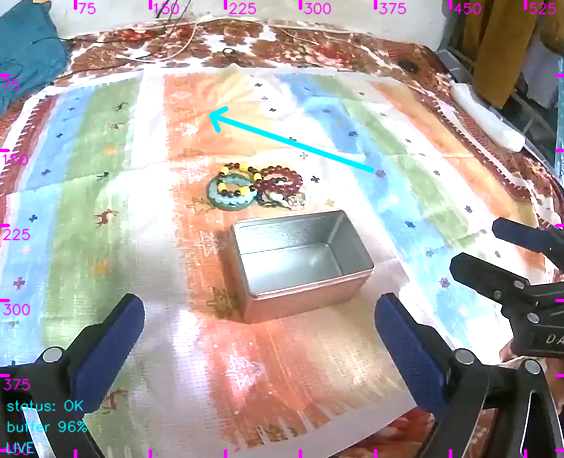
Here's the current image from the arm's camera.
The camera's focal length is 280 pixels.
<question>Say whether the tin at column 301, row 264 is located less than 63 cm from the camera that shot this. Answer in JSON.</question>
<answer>{"answer": true}</answer>
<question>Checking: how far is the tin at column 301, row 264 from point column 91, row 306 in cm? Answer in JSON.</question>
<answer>{"answer_cm": 26.1}</answer>
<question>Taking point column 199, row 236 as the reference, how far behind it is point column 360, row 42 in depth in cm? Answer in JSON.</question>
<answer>{"answer_cm": 62.1}</answer>
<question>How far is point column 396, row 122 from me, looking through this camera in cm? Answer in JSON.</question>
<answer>{"answer_cm": 68.1}</answer>
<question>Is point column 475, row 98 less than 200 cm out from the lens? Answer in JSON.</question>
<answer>{"answer": true}</answer>
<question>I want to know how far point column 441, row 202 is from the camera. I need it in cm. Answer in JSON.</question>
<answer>{"answer_cm": 50.6}</answer>
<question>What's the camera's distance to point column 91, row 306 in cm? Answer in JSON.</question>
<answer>{"answer_cm": 25.9}</answer>
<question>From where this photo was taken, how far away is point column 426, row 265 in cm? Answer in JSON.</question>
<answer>{"answer_cm": 39.7}</answer>
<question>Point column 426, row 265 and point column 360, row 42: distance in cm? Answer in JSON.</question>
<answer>{"answer_cm": 102.0}</answer>
